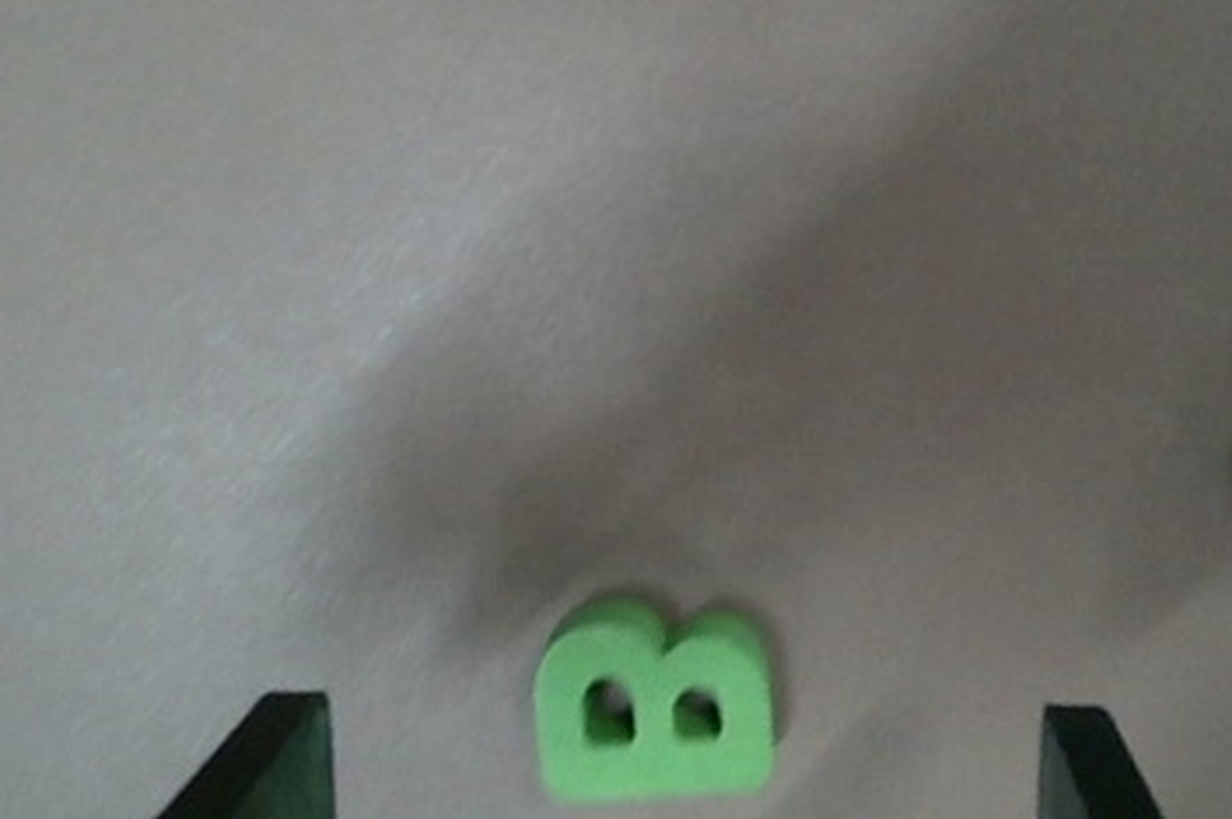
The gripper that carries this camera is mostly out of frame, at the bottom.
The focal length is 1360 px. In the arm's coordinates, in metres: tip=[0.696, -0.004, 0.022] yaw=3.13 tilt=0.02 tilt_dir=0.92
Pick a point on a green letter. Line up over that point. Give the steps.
Green letter: at (638, 719)
Going straight down, the gripper lands at: (695, 722)
Gap right in the image ≈ -0.007 m
Gap up in the image ≈ 0.000 m
Image right, in the arm's axes = (cos(yaw), sin(yaw)) = (cos(3.13), sin(3.13)) = (-1.000, 0.012)
Image up, in the arm's axes = (-sin(yaw), cos(yaw)) = (-0.012, -1.000)
Move = gap right × image right + gap up × image up = -0.007 × (-1.000, 0.012) + 0.000 × (-0.012, -1.000) = (0.007, 0.000) m
Target = tip + move = (0.696, -0.004) + (0.007, 0.000) = (0.703, -0.004) m
Length of the move = √(0.007² + 0.000²) = 0.007 m
Lined up already (within 0.02 m)? 0.007 < 0.02, so yes
